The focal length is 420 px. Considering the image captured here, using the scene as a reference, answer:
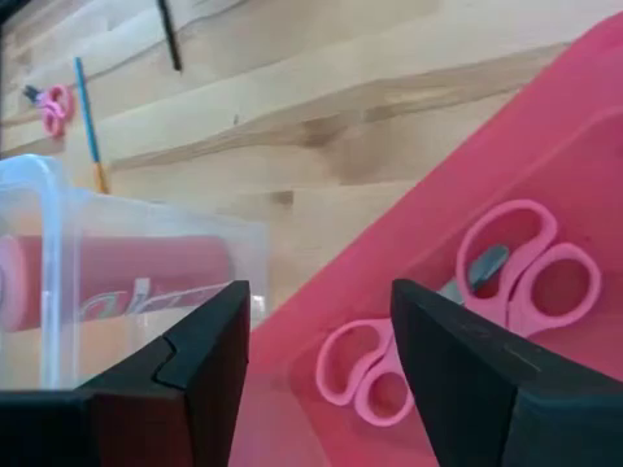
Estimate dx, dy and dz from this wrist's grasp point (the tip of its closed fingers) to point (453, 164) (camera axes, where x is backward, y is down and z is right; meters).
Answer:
(-0.050, -0.044, 0.048)

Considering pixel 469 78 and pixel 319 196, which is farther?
pixel 319 196

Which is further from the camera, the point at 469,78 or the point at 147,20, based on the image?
the point at 147,20

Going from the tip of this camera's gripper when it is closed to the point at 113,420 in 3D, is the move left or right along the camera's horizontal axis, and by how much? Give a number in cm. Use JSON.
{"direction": "left", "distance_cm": 2.2}

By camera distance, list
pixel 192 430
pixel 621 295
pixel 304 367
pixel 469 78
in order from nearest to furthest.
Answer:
pixel 192 430
pixel 621 295
pixel 469 78
pixel 304 367

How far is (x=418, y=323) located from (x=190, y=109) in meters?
0.300

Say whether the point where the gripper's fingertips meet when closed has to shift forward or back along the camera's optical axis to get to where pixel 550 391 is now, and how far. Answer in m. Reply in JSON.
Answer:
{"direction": "back", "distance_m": 0.051}

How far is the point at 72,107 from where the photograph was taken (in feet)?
1.472

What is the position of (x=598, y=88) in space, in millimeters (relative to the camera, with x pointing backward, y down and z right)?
(-179, -60, 118)

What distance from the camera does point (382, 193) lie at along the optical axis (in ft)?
0.792

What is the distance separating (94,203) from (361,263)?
0.405ft

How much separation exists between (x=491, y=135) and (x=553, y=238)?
6.2 cm

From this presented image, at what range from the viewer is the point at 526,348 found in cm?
7.2

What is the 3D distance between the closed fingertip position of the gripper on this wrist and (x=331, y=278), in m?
0.085

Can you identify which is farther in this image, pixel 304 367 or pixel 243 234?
pixel 243 234

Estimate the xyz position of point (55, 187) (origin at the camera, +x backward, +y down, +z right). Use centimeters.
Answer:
(-15.4, -1.7, -9.7)

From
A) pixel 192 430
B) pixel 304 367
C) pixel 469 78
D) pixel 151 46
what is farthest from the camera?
pixel 151 46

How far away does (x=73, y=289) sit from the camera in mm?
153

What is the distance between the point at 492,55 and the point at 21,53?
23.34 inches

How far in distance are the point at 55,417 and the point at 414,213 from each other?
16.4cm

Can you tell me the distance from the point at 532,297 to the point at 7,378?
1.107ft

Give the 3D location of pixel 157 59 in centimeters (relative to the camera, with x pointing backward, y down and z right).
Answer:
(-36.3, -15.4, -13.6)

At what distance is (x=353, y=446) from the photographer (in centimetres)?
24.7

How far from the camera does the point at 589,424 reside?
4.9 cm

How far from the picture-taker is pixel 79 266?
156 millimetres

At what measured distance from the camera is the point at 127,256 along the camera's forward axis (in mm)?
235

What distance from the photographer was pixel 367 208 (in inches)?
9.70
